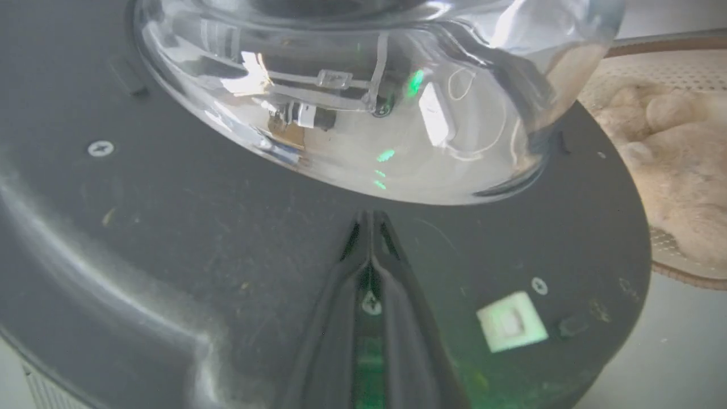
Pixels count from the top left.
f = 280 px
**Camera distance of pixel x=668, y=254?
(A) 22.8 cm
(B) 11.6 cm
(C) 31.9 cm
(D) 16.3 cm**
(C)

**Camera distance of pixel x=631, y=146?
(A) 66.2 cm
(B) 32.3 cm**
(B)

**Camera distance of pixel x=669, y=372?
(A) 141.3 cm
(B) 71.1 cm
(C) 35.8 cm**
(C)

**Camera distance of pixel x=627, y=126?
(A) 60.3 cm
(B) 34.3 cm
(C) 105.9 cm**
(B)

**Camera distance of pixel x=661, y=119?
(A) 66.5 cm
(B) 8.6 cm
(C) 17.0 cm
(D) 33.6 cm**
(D)

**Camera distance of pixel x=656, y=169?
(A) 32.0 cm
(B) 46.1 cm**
(A)

